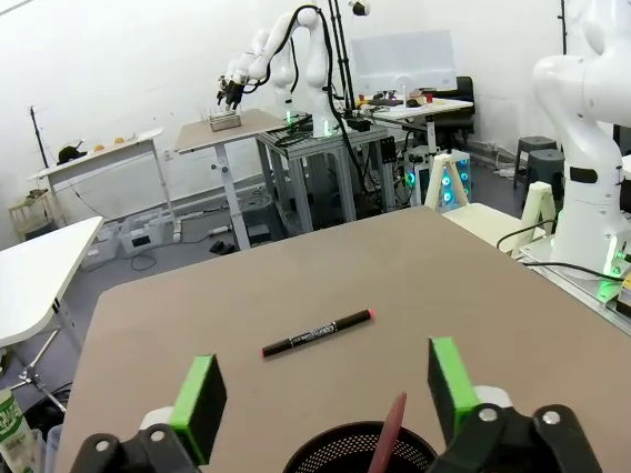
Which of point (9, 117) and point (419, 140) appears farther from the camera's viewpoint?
point (9, 117)

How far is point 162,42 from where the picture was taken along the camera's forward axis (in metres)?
3.483

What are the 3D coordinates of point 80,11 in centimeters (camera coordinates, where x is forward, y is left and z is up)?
(307.2, 232.5, 224.0)

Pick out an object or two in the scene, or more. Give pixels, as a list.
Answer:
- dark reddish pencil (388,439)

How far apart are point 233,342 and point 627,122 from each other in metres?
0.663

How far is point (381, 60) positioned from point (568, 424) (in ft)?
8.378

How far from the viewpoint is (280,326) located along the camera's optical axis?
1.531 feet

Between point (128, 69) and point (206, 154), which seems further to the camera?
point (206, 154)

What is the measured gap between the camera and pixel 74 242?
0.886 meters

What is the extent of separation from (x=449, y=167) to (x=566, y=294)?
81.9 cm

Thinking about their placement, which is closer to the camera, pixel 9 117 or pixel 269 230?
pixel 269 230

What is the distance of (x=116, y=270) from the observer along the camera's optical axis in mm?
3085

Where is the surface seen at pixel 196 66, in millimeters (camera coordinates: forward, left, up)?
(3674, 1194, 1708)

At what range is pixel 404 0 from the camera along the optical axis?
12.639 ft

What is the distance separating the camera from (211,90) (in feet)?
12.523

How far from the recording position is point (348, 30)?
3808mm

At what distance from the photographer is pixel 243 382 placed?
39.0 centimetres

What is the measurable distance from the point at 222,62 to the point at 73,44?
1.569 m
